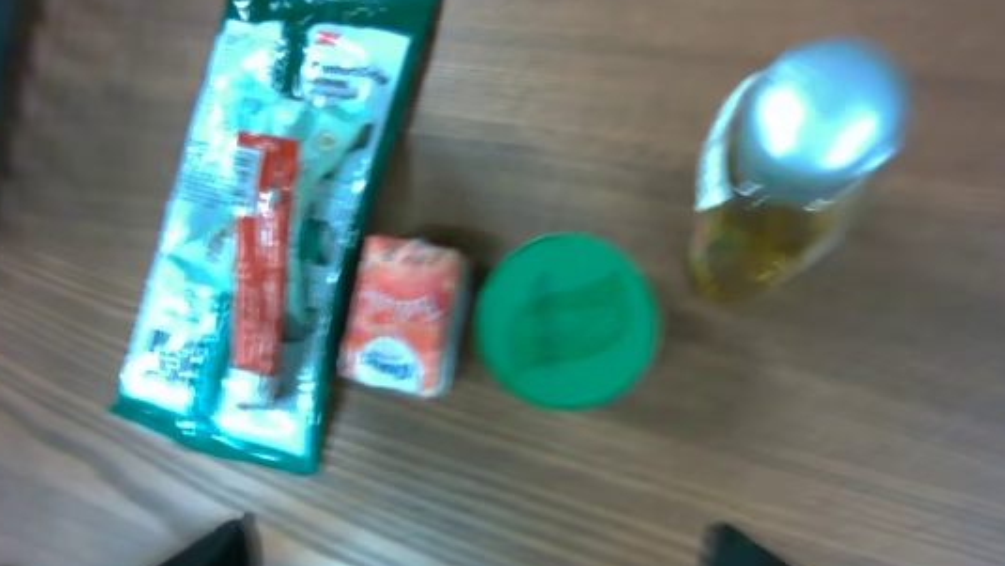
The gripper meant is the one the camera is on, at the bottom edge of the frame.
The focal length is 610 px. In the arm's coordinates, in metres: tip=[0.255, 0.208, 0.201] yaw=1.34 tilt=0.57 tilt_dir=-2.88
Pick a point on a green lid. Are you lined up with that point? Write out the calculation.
Green lid: pixel (566, 309)
Spot straight below the gripper: (604, 427)
Error right in the image ≈ -0.007 m
Error up in the image ≈ 0.051 m
Image right, in the arm's axes = (cos(yaw), sin(yaw)) = (cos(1.34), sin(1.34)) = (0.229, 0.973)
Image up, in the arm's axes = (-sin(yaw), cos(yaw)) = (-0.973, 0.229)
Move = error right · image right + error up · image up = -0.007 · (0.229, 0.973) + 0.051 · (-0.973, 0.229) = (-0.051, 0.005) m
Goal = tip + move = (0.255, 0.208) + (-0.051, 0.005) = (0.204, 0.213) m
Distance to move = √((-0.051)² + 0.005²) = 0.051 m
Lined up (within 0.02 m)? 0.051 ≥ 0.02, so no
